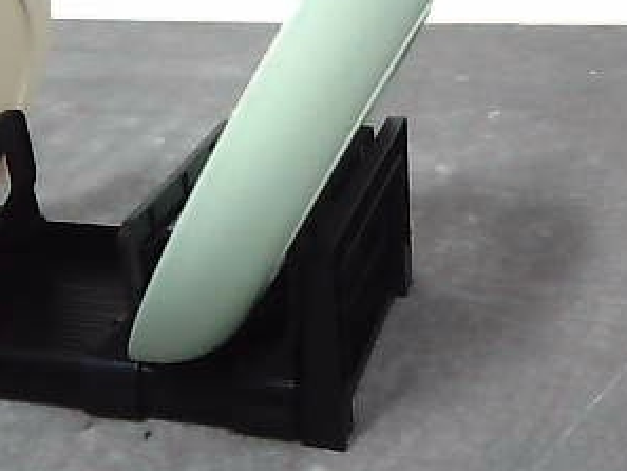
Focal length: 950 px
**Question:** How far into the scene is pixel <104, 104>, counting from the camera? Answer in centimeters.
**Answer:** 65.9cm

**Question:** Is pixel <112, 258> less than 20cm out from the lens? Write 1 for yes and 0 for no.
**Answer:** 0

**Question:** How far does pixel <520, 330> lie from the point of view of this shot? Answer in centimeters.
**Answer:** 38.2cm

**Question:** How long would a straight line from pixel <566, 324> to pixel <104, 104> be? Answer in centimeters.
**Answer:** 38.9cm

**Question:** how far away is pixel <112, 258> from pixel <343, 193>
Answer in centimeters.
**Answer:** 16.8cm

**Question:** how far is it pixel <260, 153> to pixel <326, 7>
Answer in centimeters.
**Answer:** 4.1cm

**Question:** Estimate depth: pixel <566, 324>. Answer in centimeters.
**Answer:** 38.4cm

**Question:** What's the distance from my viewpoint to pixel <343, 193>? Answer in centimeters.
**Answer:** 31.8cm

